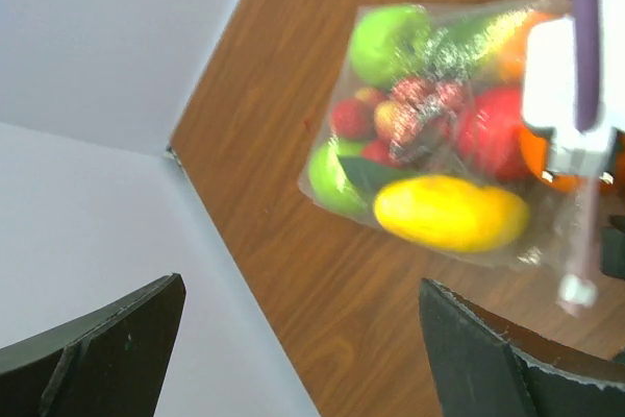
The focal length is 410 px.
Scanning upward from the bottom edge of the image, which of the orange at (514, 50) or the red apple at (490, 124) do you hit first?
the red apple

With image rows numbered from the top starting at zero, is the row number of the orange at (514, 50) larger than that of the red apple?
no

